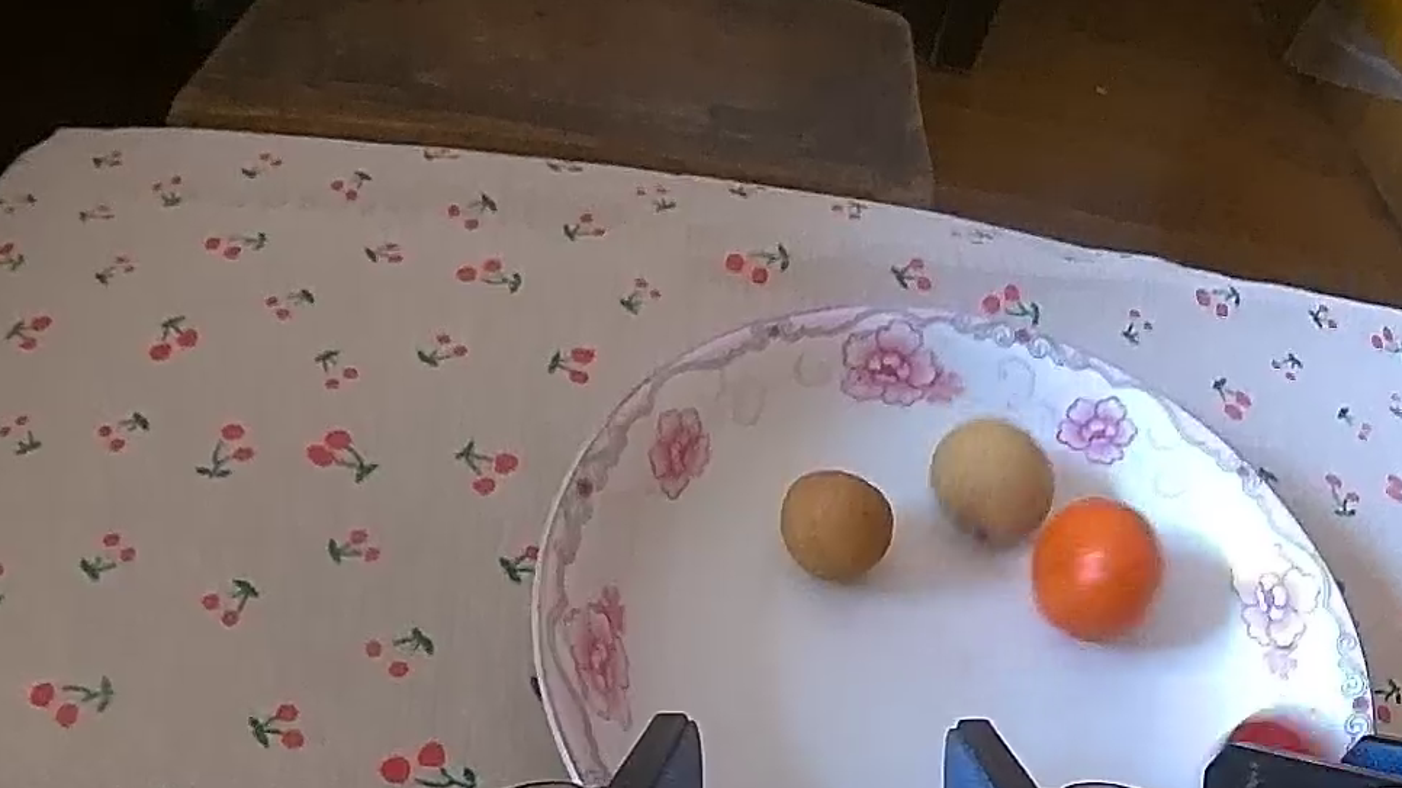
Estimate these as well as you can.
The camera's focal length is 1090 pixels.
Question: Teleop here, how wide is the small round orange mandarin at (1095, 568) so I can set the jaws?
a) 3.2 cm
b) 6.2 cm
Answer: a)

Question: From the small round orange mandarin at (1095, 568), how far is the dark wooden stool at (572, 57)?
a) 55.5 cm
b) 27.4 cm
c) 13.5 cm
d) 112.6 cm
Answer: b)

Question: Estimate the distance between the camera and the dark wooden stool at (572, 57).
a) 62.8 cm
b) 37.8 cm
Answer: b)

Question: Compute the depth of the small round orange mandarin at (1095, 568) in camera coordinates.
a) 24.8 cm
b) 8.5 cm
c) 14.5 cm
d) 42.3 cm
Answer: a)

